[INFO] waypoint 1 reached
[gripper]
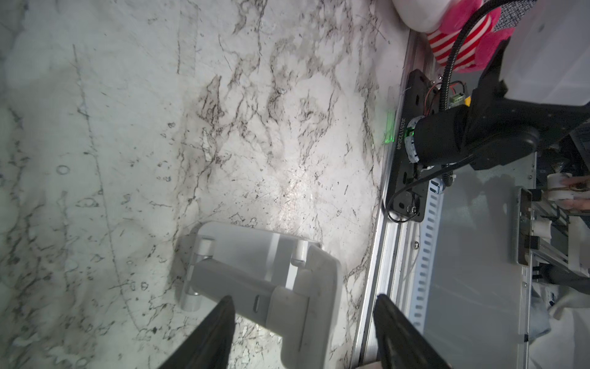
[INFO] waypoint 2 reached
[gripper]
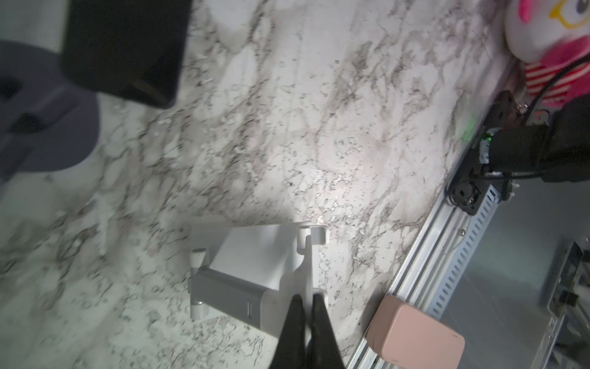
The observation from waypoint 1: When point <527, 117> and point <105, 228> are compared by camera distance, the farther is point <527, 117>.
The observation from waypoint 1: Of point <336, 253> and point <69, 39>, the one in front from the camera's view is point <69, 39>.
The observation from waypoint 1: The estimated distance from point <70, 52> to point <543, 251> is 86 centimeters.
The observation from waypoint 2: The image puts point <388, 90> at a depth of 26 centimeters.
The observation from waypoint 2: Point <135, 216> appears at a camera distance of 17 centimeters.
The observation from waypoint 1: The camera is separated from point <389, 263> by 26 centimeters.
